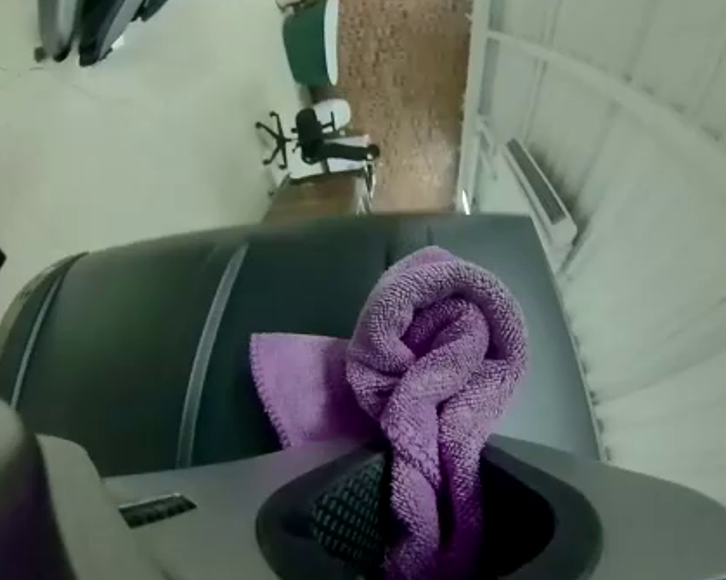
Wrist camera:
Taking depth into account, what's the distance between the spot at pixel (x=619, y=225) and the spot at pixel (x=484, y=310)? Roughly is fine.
About 242 centimetres, straight-line.

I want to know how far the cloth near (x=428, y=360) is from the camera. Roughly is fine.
About 9 centimetres from the camera.

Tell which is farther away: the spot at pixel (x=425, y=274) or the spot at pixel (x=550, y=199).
The spot at pixel (x=550, y=199) is the farther one.

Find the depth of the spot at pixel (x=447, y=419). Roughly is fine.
It's roughly 8 centimetres from the lens.

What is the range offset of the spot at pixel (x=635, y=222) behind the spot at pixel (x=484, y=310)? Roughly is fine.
Looks like 115 centimetres.

